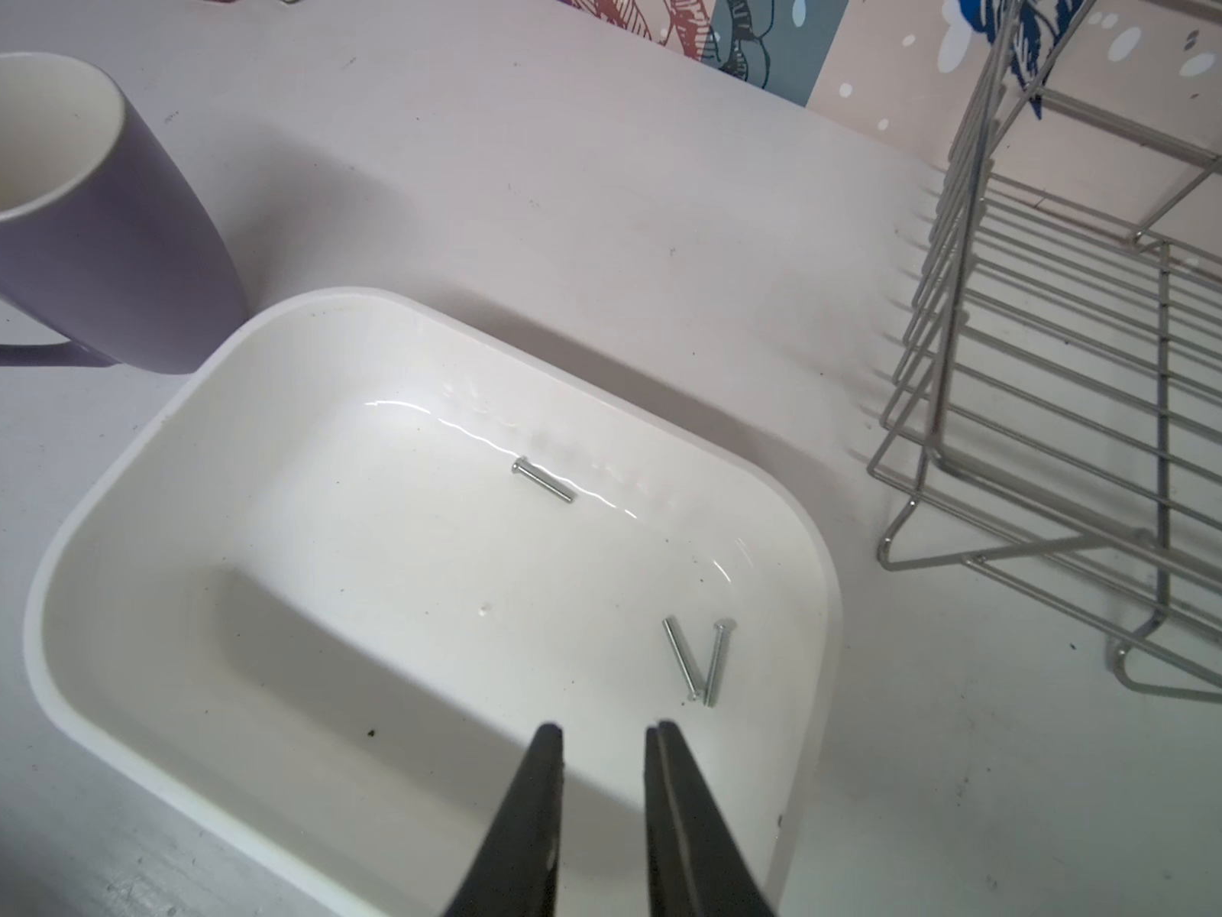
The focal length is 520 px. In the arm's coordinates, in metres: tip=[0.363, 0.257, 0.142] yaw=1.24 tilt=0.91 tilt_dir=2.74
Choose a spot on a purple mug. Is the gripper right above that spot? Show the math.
Purple mug: pixel (134, 259)
Spot straight below the gripper: (573, 731)
Gap right in the image: about -0.172 m
Gap up in the image: about 0.146 m
Image right, in the arm's axes = (cos(yaw), sin(yaw)) = (cos(1.24), sin(1.24)) = (0.325, 0.946)
Image up, in the arm's axes = (-sin(yaw), cos(yaw)) = (-0.946, 0.325)
Move = gap right * image right + gap up * image up = -0.172 * (0.325, 0.946) + 0.146 * (-0.946, 0.325) = (-0.194, -0.115) m
Goal = tip + move = (0.363, 0.257) + (-0.194, -0.115) = (0.169, 0.142) m
Length of the move = sqrt((-0.194)^2 + (-0.115)^2) = 0.226 m
Lined up (within 0.02 m)? 0.226 >= 0.02, so no
